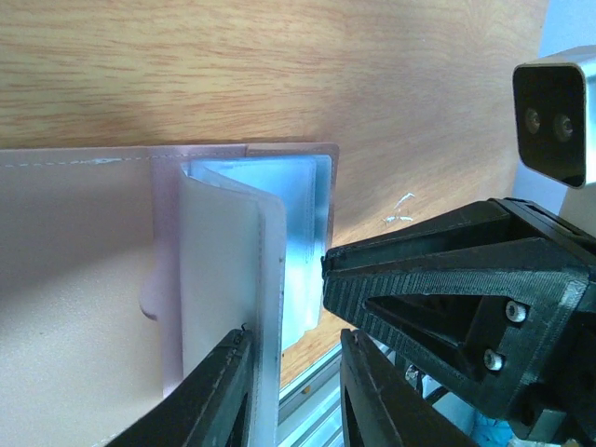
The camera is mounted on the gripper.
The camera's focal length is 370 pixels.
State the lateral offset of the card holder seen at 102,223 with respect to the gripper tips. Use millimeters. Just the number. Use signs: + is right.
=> -62
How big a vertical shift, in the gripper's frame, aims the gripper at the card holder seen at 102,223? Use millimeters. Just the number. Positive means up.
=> 22
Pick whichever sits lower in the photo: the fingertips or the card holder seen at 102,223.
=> the fingertips
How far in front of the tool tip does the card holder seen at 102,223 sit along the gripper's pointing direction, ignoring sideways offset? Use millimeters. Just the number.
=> 30
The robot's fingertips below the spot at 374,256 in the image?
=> yes
